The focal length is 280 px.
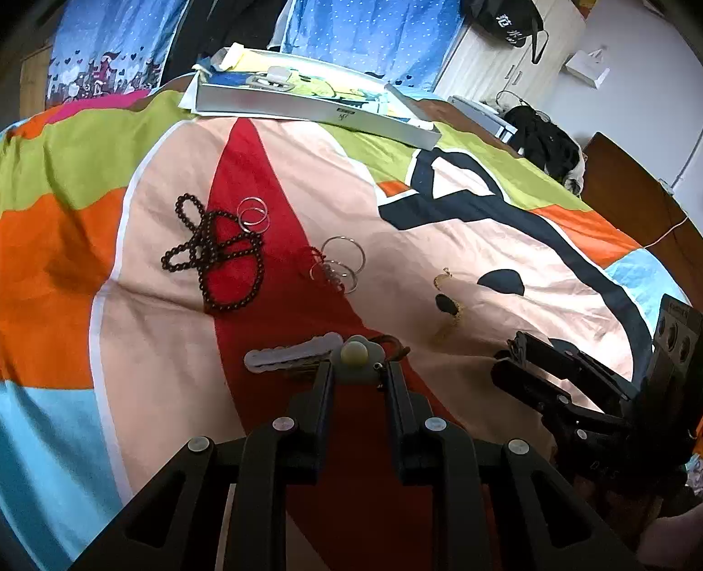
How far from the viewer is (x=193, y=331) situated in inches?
5.53

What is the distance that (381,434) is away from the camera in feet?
0.46

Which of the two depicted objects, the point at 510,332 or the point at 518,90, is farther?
the point at 518,90

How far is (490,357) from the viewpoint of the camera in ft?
0.67

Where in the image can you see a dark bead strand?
(214, 256)

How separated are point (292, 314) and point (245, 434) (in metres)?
0.10

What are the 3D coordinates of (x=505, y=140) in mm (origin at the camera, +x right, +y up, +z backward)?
(584, 564, -845)

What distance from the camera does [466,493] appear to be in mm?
47

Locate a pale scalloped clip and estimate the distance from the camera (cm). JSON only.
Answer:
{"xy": [286, 354], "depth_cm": 13.0}

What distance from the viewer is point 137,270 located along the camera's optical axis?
17.2 cm

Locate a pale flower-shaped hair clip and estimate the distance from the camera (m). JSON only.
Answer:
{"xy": [355, 356], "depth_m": 0.114}

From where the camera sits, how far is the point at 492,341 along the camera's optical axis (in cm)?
22.3

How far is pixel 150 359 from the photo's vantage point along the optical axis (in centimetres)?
11.9

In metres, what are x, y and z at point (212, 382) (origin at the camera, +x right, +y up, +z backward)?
(-0.074, -0.050, -0.128)

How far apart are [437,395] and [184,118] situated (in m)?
0.37

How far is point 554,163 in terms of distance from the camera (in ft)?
2.73

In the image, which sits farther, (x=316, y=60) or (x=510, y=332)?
(x=316, y=60)

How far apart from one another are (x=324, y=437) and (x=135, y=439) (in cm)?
10.8

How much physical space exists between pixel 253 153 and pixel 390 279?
198 millimetres

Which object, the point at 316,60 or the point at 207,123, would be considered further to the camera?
the point at 316,60
